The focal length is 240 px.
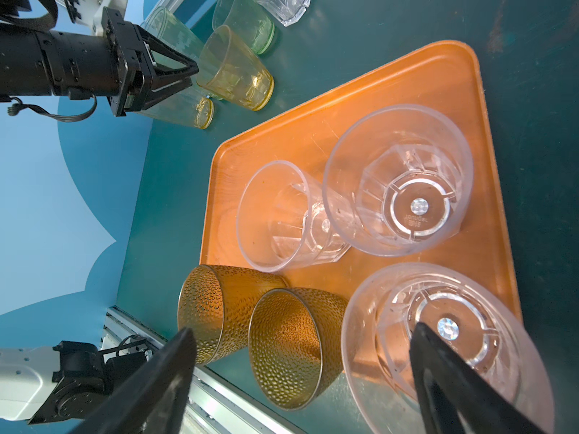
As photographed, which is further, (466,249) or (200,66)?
(200,66)

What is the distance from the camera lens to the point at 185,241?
1.559 feet

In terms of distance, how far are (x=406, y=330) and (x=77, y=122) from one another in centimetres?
83.2

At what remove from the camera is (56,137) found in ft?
1.98

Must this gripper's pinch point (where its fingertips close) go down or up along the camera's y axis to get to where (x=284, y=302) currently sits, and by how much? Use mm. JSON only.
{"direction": "down", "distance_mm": 26}

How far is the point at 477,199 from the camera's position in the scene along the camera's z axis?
0.18 meters

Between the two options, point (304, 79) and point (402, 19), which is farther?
point (304, 79)

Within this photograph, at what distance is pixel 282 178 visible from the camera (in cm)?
21.7

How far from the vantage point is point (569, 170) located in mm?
153

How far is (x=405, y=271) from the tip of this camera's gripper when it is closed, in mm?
70

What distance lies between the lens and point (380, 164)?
0.19 metres

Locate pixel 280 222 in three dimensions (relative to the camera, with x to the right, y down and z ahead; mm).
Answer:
(-8, 4, 254)

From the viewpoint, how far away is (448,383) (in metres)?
0.07

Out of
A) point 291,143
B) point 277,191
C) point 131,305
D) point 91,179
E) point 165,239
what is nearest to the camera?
point 277,191

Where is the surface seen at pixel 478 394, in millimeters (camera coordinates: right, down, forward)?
(49, 43, 65)

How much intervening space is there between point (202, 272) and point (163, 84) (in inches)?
8.41

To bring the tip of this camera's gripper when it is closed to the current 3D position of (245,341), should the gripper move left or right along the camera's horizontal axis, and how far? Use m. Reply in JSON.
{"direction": "left", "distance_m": 0.040}

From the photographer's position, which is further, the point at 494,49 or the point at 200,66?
the point at 200,66

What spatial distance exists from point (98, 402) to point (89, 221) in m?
0.45

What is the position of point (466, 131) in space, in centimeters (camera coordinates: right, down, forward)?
(14.6, -6.6, 19.2)

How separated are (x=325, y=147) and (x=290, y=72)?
0.493ft

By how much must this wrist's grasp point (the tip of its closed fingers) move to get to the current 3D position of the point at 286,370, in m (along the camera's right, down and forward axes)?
(-0.004, 0.074, 0.111)

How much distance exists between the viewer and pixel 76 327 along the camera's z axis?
2.095 feet

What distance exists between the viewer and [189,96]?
44.1 cm

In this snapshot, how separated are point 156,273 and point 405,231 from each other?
0.51 m

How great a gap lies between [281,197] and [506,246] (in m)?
0.18

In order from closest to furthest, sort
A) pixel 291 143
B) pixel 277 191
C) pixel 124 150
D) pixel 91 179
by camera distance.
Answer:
pixel 277 191 < pixel 291 143 < pixel 91 179 < pixel 124 150
